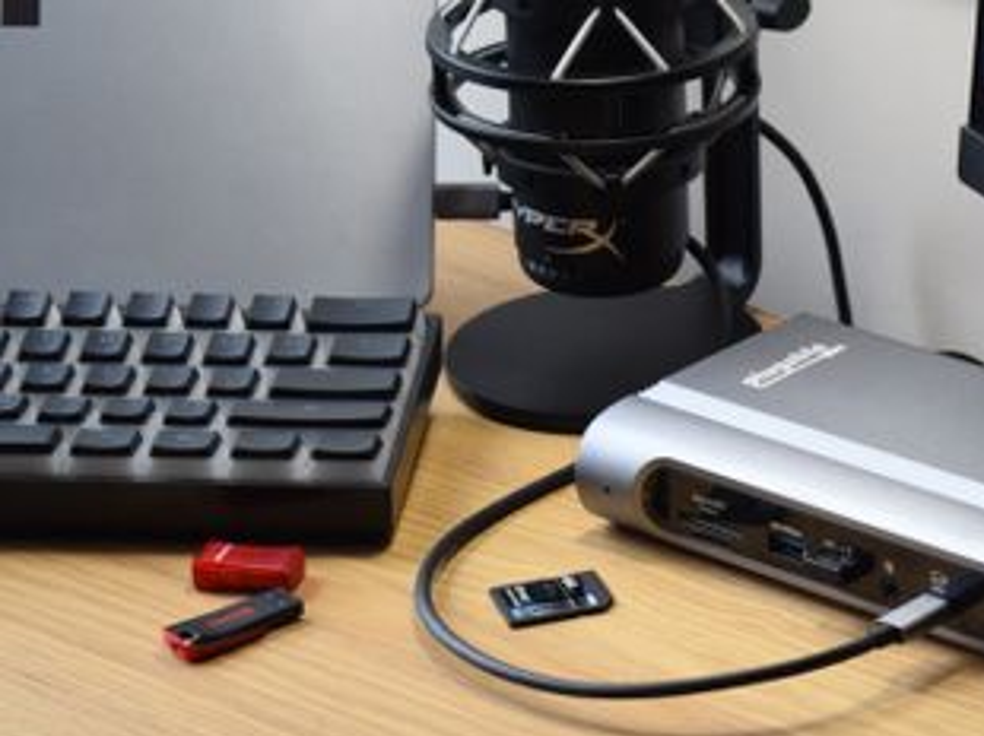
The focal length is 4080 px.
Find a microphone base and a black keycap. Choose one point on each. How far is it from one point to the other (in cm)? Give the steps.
Microphone base: pixel (582, 350), depth ≈ 129.9 cm
Black keycap: pixel (309, 414), depth ≈ 120.5 cm
Gap across the image ≈ 8.0 cm
Depth gap = 129.9 − 120.5 = 9.4 cm
Distance = √(gap across the image² + depth gap²) = √(8.0² + 9.4²) = 12.3 cm
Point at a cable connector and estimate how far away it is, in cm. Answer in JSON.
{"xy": [937, 604], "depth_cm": 112.5}
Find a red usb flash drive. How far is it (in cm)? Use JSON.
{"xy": [233, 626], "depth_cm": 114.2}
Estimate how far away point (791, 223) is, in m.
1.424
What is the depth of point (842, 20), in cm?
137.9
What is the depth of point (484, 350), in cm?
130.5
